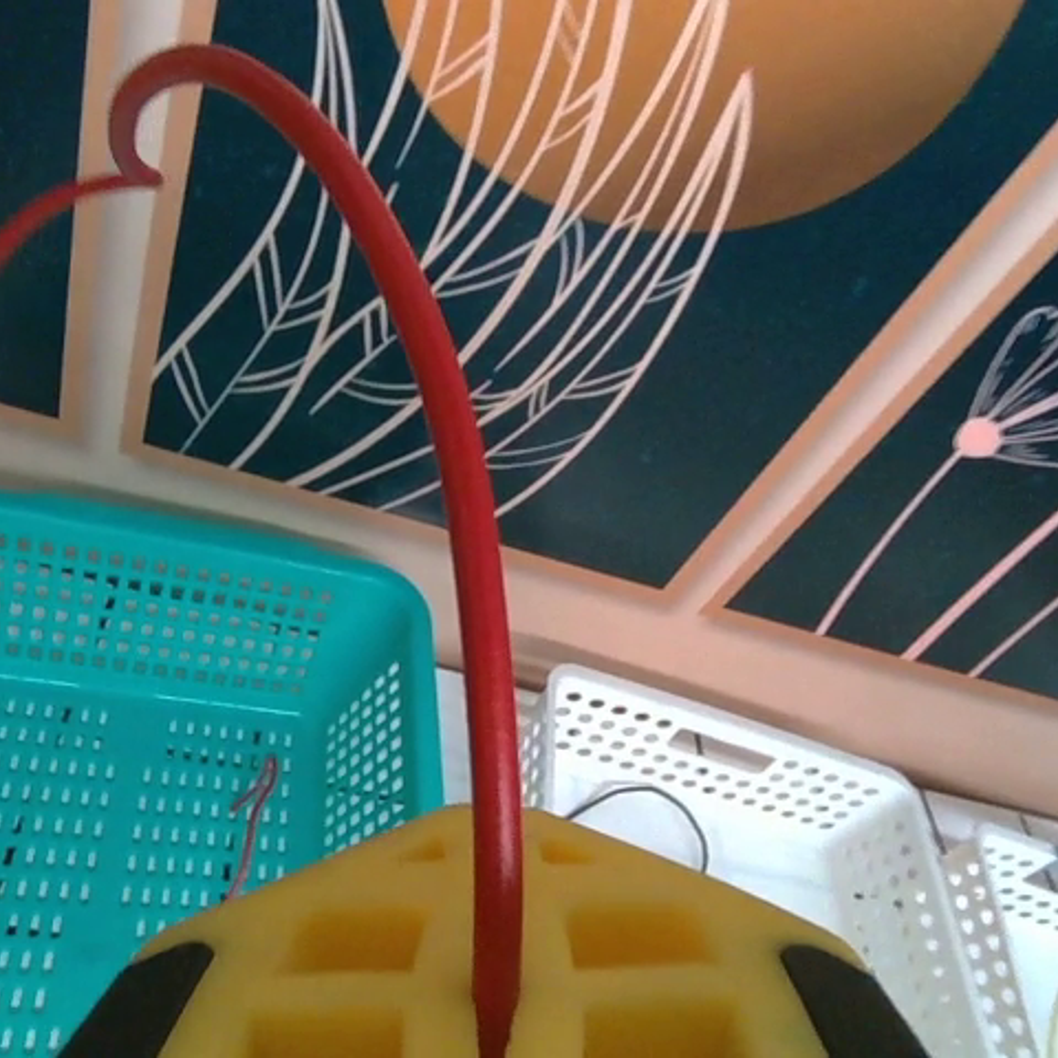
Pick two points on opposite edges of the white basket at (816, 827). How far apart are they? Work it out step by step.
True span: about 26.6 cm
Opposite edges: (551, 680), (962, 945)
Apparent span = sqrt((962 - 551)^2 + (945 - 680)^2) = 489 px
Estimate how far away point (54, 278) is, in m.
0.383
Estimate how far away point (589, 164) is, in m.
0.345
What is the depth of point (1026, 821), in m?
0.691
